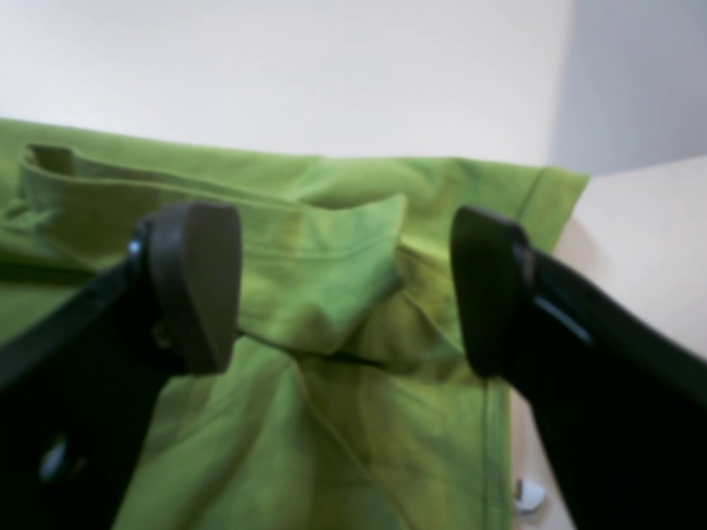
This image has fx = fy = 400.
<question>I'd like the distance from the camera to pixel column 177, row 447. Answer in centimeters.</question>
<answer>~13.7 centimeters</answer>
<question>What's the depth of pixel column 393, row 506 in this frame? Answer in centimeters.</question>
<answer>~14.4 centimeters</answer>
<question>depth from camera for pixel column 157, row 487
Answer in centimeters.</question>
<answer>~13.4 centimeters</answer>
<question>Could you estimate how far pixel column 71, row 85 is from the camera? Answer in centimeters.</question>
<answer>~16.2 centimeters</answer>
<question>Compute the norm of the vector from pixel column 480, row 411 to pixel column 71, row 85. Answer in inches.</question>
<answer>~8.2 inches</answer>
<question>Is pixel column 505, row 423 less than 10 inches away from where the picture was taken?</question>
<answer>Yes</answer>
